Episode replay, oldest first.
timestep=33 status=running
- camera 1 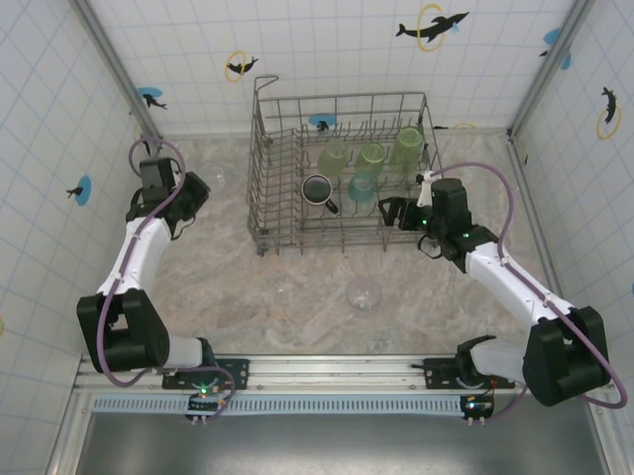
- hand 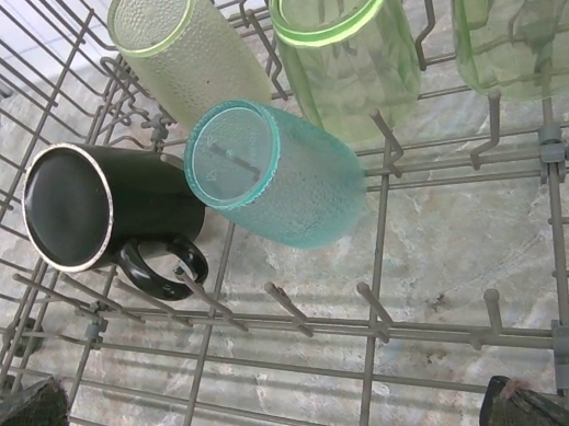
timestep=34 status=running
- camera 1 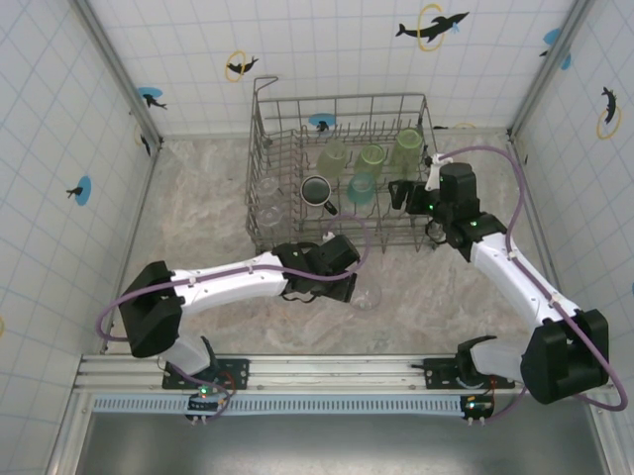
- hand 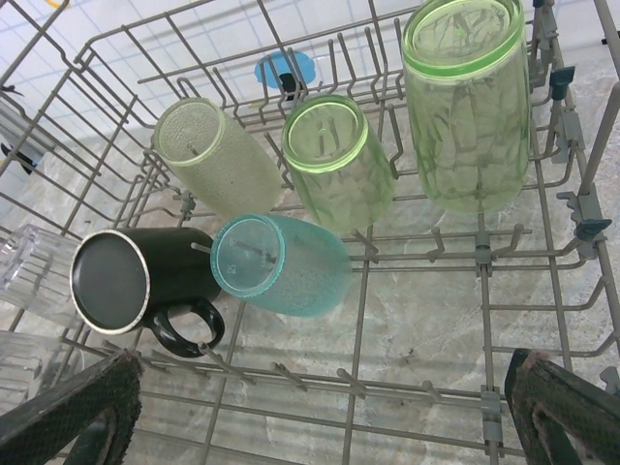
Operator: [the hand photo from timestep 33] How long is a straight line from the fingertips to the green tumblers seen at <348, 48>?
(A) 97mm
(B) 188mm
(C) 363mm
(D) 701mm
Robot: B
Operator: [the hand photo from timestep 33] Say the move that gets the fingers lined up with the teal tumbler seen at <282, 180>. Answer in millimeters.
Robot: Right by 5mm, up by 13mm.
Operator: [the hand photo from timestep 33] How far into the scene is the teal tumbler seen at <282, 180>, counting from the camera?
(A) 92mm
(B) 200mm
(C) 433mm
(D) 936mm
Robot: B
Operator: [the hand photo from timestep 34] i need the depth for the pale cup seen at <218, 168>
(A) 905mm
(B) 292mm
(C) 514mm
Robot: B
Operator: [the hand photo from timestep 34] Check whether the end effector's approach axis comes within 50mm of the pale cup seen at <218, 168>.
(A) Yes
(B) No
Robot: B
